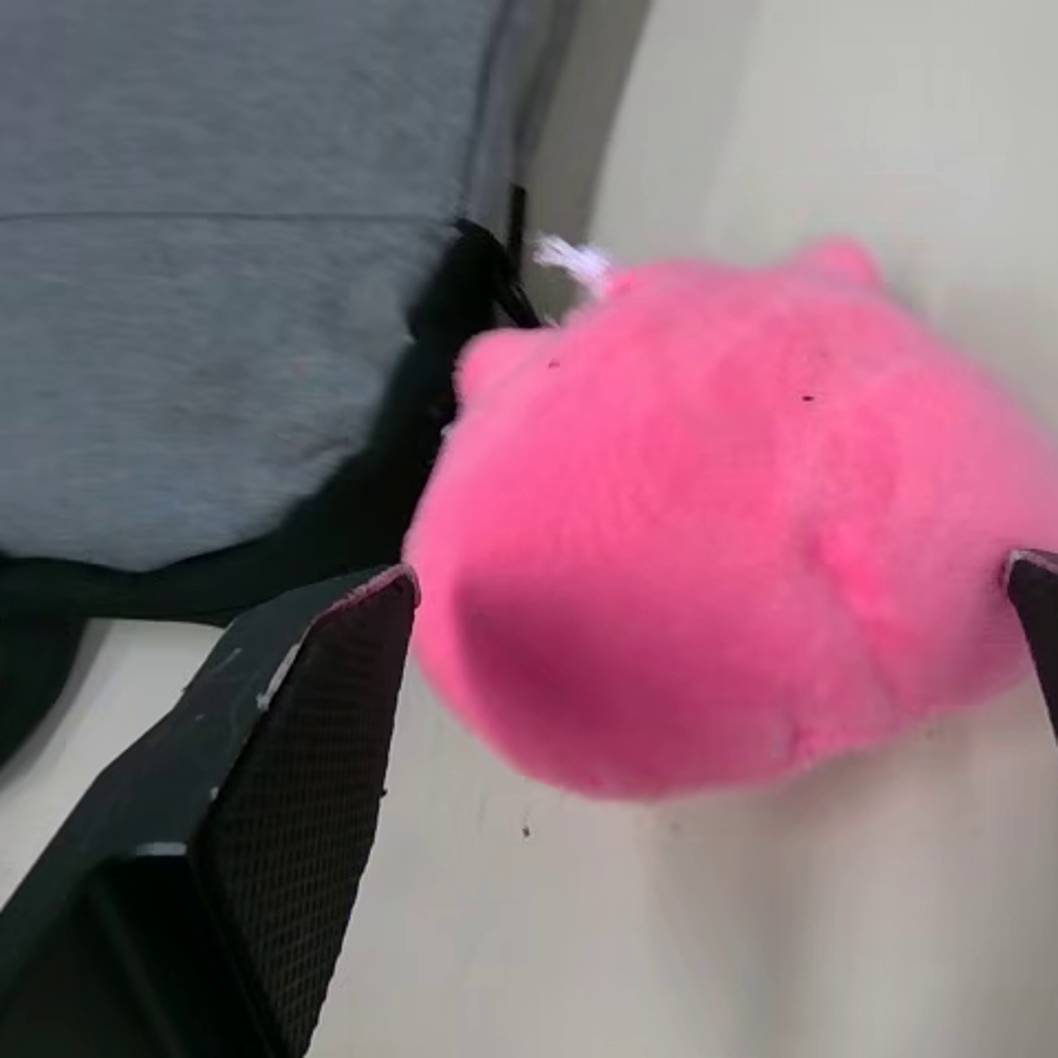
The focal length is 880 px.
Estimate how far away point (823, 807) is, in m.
0.128
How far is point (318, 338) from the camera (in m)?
0.167
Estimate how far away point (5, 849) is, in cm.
20.5
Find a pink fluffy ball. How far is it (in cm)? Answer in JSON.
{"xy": [746, 580], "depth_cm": 10.4}
